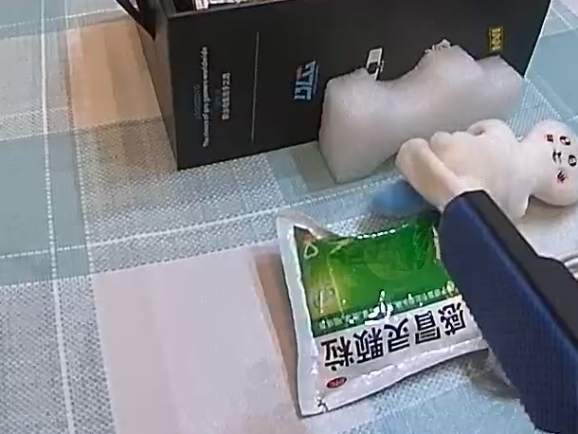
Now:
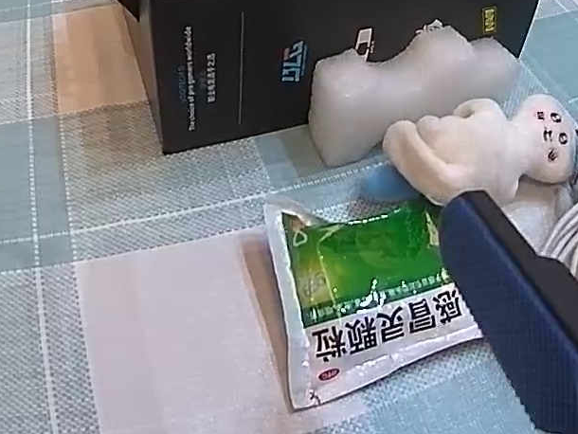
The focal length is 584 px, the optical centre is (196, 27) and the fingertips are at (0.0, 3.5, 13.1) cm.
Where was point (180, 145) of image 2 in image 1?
[194, 160]
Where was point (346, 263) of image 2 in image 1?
[355, 275]
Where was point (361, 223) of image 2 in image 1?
[370, 237]
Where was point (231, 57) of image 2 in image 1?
[246, 76]
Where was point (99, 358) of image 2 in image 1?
[113, 368]
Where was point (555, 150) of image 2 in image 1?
[564, 171]
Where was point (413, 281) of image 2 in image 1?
[419, 294]
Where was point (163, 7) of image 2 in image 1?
[180, 27]
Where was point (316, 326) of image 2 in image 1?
[325, 336]
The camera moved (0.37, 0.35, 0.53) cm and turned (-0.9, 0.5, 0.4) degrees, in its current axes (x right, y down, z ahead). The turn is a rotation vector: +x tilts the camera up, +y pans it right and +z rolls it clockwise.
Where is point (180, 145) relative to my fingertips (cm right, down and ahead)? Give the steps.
Match in image 1: (194, 160)
Lens distortion: small
Corrected for the turn = (194, 160) rotated by (0.9, -0.5, -0.4) degrees = (190, 150)
Parallax in x = 190 - 180 = 10 px
Pixels from centre = 190 - 196 = -6 px
Depth = (focal length * move right - pixels from centre * move ahead) / parallax = (584 * 0.37 - (-6) * 0.53) / 10 = (216.08 - (-3.18)) / 10 = 219.26 / 10 = 21.9 cm
Right of the camera = (x - centre x) * depth / focal length = (180 - 196) * 21.9 / 584 = -0.6 cm
Down from the camera = (y - centre y) * depth / focal length = (145 - 27) * 21.9 / 584 = 4.4 cm
Offset = (right, down, depth) - fingertips = (-0.6, 4.4, 21.9) - (0.0, 3.5, 13.1) = (-0.6, 0.9, 8.8) cm
Between the fingers? no
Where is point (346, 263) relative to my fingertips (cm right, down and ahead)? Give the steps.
Match in image 1: (355, 275)
Lens distortion: too large to triangulate
Depth ~ 16.9 cm
Right of the camera ~ 4.7 cm
Down from the camera ~ 7.5 cm
Offset = (right, down, depth) - fingertips = (4.7, 7.5, 16.9) - (0.0, 3.5, 13.1) = (4.7, 4.0, 3.8) cm
Between the fingers? no
